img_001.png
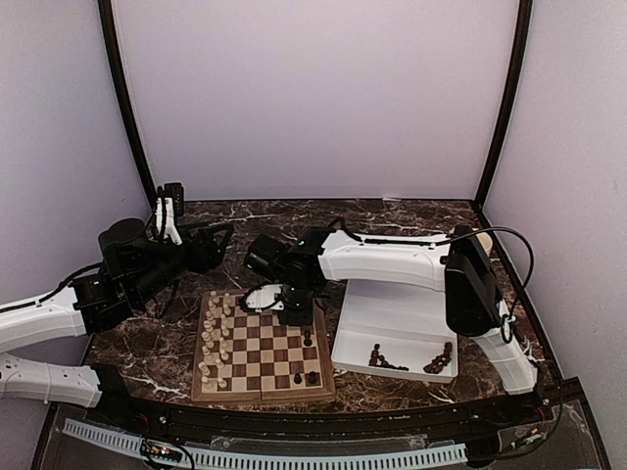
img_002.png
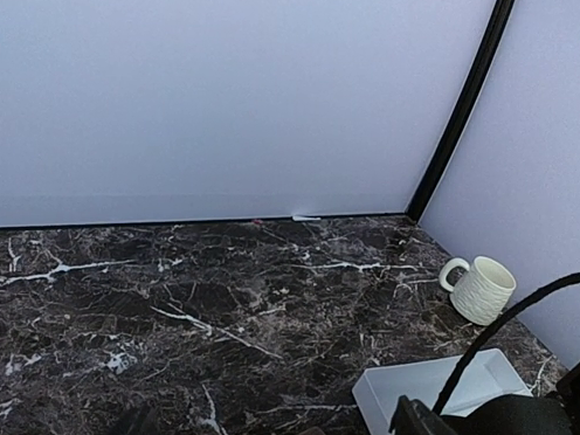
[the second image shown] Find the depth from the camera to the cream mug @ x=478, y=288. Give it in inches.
About 24.5 inches from the camera.

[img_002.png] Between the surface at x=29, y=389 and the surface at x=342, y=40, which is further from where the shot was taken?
It would be the surface at x=342, y=40.

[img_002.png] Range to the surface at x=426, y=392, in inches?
It's about 18.5 inches away.

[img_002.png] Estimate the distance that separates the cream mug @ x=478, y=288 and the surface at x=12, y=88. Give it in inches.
Estimated: 30.0 inches.

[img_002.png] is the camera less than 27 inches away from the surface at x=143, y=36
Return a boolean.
true

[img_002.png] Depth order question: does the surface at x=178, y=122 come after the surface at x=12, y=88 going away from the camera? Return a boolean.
true

